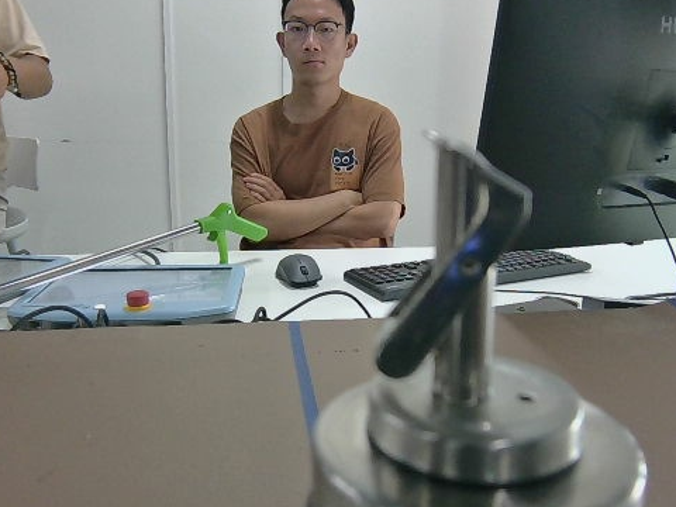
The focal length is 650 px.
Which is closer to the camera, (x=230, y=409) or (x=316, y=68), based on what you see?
(x=230, y=409)

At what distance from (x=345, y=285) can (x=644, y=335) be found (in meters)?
0.565

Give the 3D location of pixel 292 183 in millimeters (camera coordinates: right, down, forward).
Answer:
(-118, -180, 1684)

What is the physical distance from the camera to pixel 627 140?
2.579ft

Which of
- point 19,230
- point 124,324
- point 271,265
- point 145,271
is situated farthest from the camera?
point 19,230

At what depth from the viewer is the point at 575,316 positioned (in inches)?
25.81

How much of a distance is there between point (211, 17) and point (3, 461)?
223.2 centimetres

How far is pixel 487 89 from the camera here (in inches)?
27.59

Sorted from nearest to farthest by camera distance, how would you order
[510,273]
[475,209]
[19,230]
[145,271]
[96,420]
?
[475,209] < [96,420] < [145,271] < [510,273] < [19,230]

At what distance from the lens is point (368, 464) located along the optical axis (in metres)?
0.096

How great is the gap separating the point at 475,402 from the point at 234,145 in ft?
5.420

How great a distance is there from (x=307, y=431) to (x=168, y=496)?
102mm

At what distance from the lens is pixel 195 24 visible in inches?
93.41

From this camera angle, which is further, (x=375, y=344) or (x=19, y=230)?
(x=19, y=230)

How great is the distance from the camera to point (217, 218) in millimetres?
1129

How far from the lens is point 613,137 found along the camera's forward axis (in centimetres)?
77.7

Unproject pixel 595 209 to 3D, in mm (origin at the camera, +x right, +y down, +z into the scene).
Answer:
(320, -55, 809)

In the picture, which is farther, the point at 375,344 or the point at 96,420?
the point at 375,344

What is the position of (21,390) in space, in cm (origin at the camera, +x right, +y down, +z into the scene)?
(-23.0, 10.0, 47.6)

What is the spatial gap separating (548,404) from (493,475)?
0.052 feet

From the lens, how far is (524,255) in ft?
4.054

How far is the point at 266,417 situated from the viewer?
443mm

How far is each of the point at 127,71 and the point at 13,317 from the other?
1723mm
